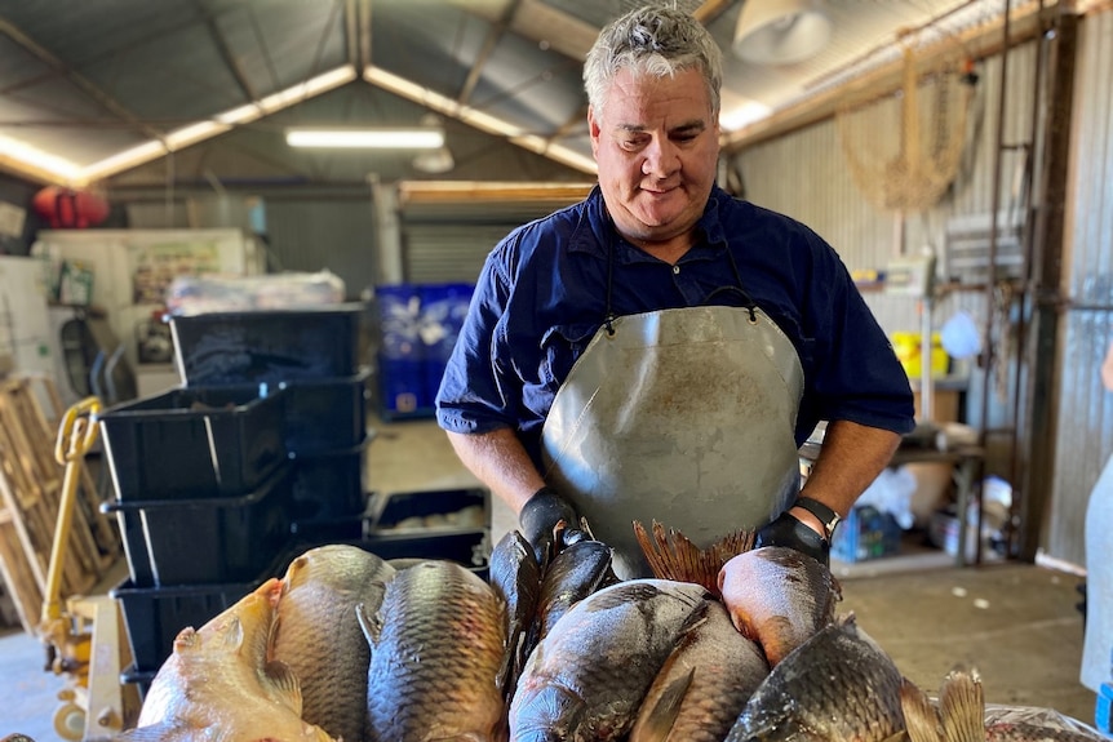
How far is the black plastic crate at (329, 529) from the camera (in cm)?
300.0
